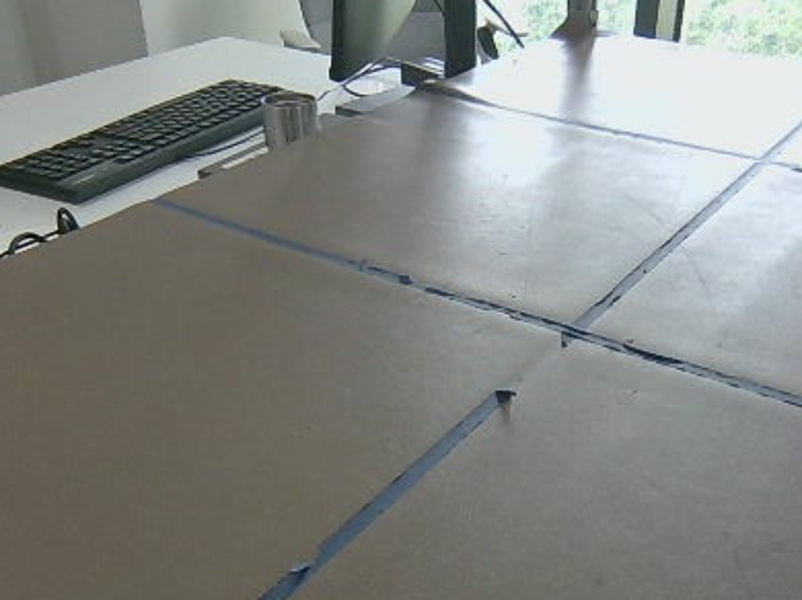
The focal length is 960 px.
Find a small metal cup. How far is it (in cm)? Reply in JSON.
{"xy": [286, 109], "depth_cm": 95.9}
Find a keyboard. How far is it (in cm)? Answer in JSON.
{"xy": [114, 155], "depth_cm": 110.4}
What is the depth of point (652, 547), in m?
0.456
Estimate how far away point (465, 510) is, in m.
0.478
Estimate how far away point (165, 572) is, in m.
0.439
